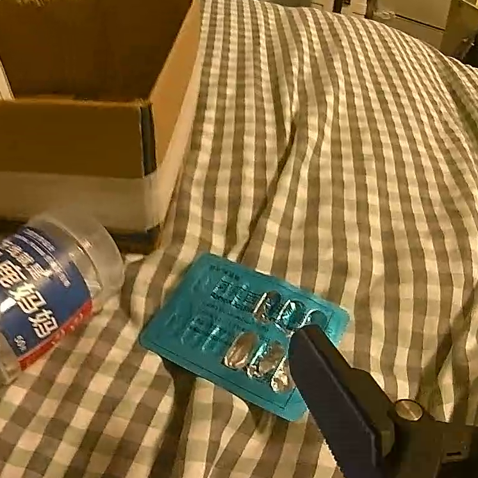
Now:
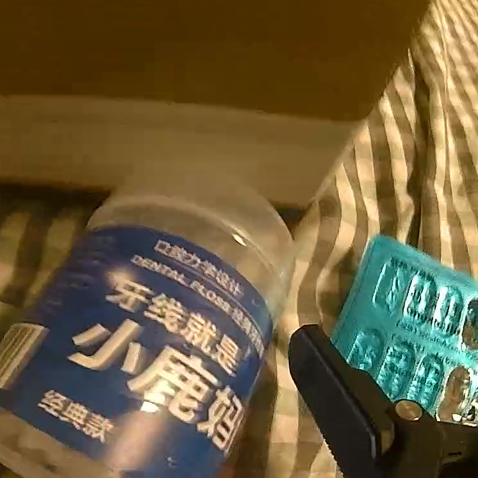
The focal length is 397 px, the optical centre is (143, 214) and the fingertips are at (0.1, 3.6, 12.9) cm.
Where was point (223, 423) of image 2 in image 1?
[42, 324]
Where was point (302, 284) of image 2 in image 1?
[152, 280]
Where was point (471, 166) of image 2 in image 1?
[316, 206]
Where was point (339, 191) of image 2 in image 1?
[187, 227]
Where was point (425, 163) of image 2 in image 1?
[266, 206]
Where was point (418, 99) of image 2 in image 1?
[282, 163]
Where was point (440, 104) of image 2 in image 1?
[292, 165]
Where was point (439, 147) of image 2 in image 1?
[280, 195]
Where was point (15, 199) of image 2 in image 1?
out of view
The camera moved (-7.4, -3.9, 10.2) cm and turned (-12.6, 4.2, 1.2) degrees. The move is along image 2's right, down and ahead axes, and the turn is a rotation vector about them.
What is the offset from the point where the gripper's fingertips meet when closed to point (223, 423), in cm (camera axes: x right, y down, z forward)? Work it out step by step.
In image 1: (42, 324)
Lens distortion: too large to triangulate
Depth by eye: about 7.3 cm
Right of the camera: about 1.7 cm
Down from the camera: about 4.3 cm
From the fingertips = (right, down, depth) - fingertips = (1.7, 4.3, 7.3) - (0.1, 3.6, 12.9) = (1.6, 0.7, -5.6) cm
Is that point where the fingertips would close? no
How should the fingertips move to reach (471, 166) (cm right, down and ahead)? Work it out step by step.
In image 1: (316, 206)
Lens distortion: too large to triangulate
Depth by eye: about 15.4 cm
Right of the camera: about 17.3 cm
Down from the camera: about -2.5 cm
From the fingertips = (right, down, depth) - fingertips = (17.3, -2.5, 15.4) - (0.1, 3.6, 12.9) = (17.2, -6.1, 2.5) cm
Is that point where the fingertips would close? no
